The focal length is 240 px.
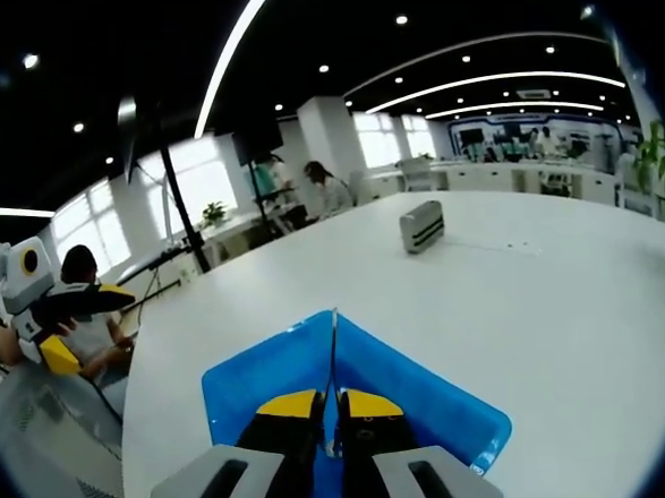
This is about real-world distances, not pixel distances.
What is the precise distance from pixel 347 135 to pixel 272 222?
2624 millimetres

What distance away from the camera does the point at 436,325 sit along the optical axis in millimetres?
213

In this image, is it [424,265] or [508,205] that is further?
[508,205]

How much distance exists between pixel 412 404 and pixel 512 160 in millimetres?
5444

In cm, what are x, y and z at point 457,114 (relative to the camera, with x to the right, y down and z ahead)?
(333.7, -373.7, 510.4)

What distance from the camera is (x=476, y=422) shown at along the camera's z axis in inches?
2.84

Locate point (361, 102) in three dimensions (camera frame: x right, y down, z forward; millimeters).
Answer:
(657, -3292, 4584)

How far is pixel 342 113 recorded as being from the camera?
3854 millimetres

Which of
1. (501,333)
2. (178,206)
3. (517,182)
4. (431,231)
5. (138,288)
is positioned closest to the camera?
(501,333)

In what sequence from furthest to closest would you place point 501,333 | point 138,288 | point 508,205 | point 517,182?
point 138,288 > point 517,182 > point 508,205 > point 501,333

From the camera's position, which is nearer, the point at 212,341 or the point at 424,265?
the point at 212,341

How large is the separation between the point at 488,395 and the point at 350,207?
2179 millimetres

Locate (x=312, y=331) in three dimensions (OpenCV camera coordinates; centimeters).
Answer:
(-1.7, 6.7, 18.7)

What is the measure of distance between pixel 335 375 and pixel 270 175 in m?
1.777

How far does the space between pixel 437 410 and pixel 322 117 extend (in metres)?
4.229

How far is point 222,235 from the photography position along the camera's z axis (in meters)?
1.802

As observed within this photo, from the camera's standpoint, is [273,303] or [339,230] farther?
[339,230]

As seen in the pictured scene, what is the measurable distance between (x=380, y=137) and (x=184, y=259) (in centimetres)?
575.9

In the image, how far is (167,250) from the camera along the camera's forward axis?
24.45 inches

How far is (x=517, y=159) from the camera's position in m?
3.535

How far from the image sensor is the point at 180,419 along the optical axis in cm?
15.3

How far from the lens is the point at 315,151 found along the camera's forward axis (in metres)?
4.059

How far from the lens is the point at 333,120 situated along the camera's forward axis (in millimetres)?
3755
